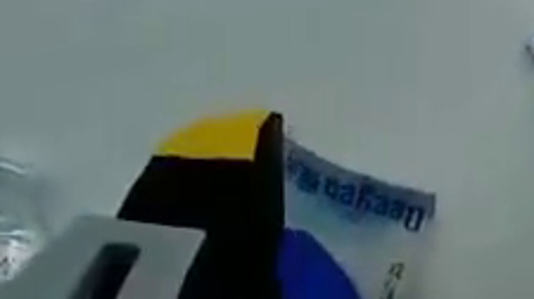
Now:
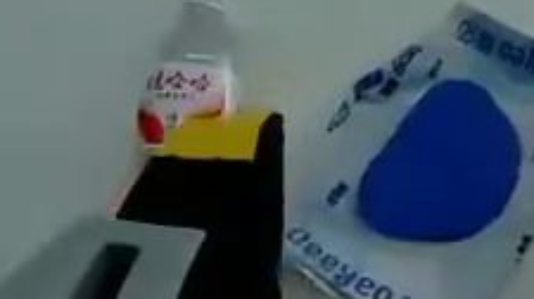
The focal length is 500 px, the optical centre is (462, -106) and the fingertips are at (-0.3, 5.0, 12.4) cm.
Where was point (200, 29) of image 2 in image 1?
[4, 190]
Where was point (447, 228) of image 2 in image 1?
out of view
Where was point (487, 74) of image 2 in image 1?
[313, 217]
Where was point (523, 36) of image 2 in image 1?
[349, 172]
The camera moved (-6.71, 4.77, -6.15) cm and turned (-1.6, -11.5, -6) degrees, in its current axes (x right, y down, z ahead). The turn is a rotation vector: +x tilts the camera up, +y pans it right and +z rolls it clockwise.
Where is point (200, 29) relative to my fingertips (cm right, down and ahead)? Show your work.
Match in image 1: (4, 190)
Lens distortion: too large to triangulate
Estimated depth ≈ 23.3 cm
Right of the camera ≈ -13.9 cm
Down from the camera ≈ 7.2 cm
Offset = (right, down, depth) - fingertips = (-13.9, 7.2, 23.3) - (-0.3, 5.0, 12.4) = (-13.6, 2.2, 10.9) cm
Between the fingers? no
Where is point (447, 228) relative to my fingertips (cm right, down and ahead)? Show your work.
Match in image 1: out of view, so can't triangulate
Estimated depth ≈ 21.2 cm
Right of the camera ≈ -0.7 cm
Down from the camera ≈ 16.9 cm
Offset = (right, down, depth) - fingertips = (-0.7, 16.9, 21.2) - (-0.3, 5.0, 12.4) = (-0.4, 11.9, 8.8) cm
Between the fingers? no
